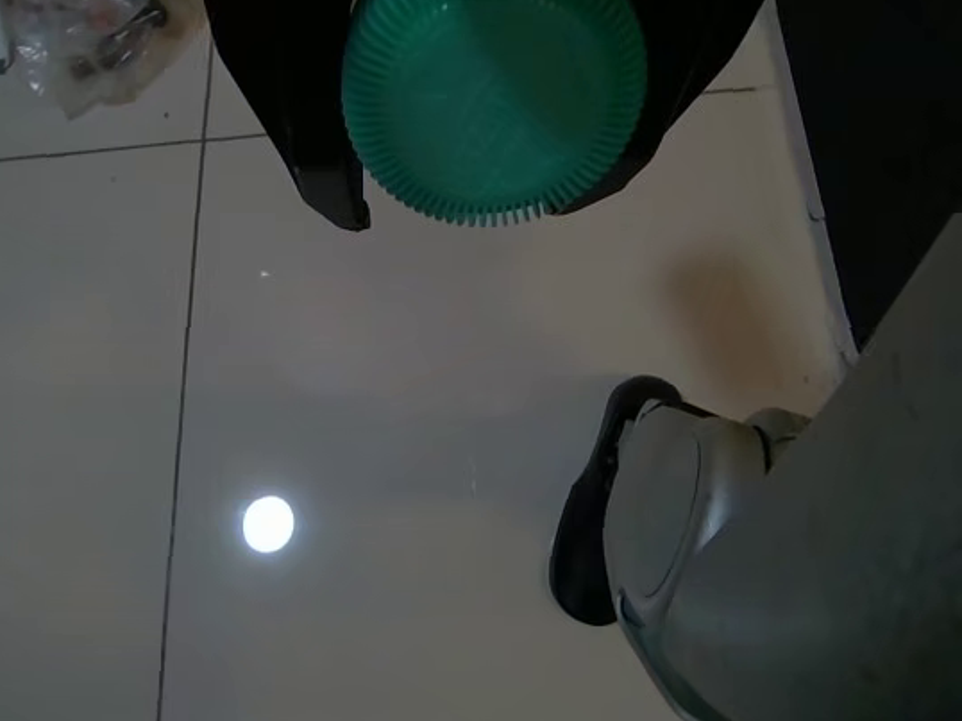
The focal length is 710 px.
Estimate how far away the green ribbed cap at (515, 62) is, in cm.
7.1
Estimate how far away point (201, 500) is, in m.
0.535
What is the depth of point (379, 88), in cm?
6.9
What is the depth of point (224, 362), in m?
0.563
